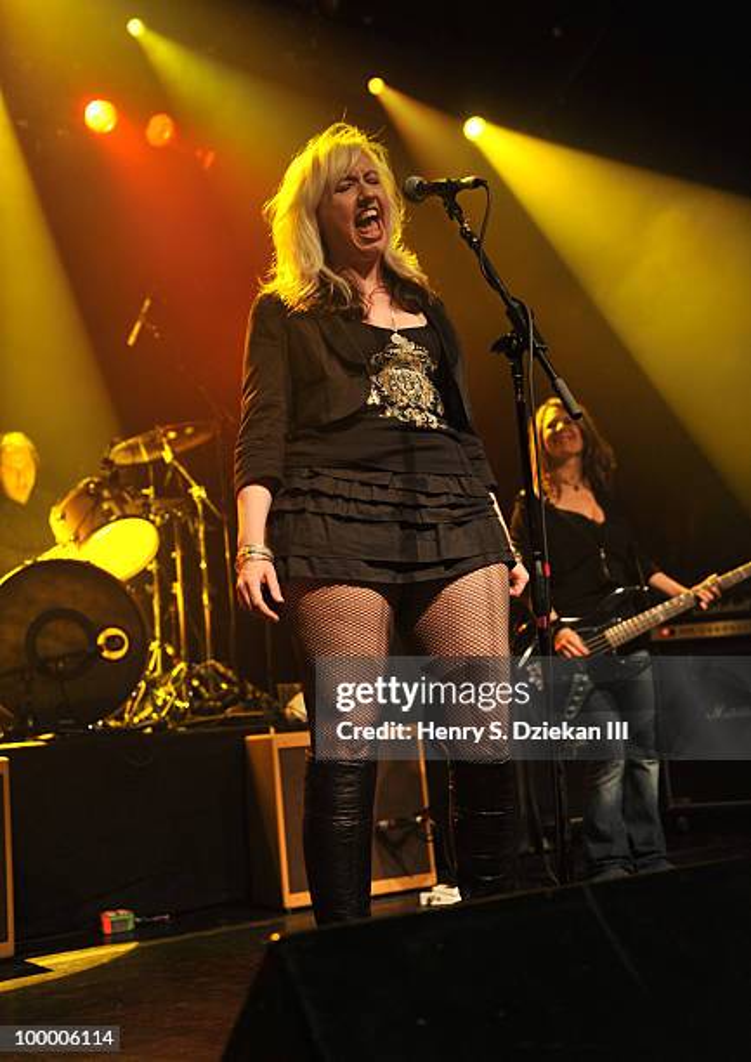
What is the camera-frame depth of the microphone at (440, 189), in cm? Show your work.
Edges: (402, 189), (488, 188)
Real size across the view ≈ 18.3 cm
Size in the image = √((488 - 402)² + (189 - 188)²) = 86 px
Focal length ≈ 1130 px
Depth = focal length · real size / size in the image = 1130 · 18.3 / 86 = 240.5 cm
